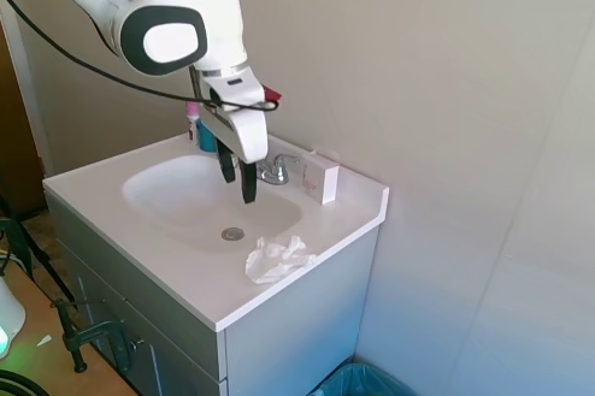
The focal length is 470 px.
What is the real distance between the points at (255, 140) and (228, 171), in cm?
17.6
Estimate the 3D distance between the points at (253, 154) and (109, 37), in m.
0.252
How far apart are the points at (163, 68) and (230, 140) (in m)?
0.146
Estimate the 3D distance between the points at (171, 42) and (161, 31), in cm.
1.7
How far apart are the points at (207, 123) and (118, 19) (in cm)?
22.6
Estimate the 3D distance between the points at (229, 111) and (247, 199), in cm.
16.6
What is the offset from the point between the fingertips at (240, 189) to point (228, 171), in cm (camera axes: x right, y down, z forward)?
-2.3, -3.4, 1.9
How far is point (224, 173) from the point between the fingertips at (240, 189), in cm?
4.5
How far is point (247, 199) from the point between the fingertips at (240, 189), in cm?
4.8
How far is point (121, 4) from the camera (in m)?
0.622
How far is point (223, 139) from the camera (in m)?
0.742
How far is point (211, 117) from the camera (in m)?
0.763
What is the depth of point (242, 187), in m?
0.762
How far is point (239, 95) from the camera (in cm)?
64.5
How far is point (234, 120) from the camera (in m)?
0.653
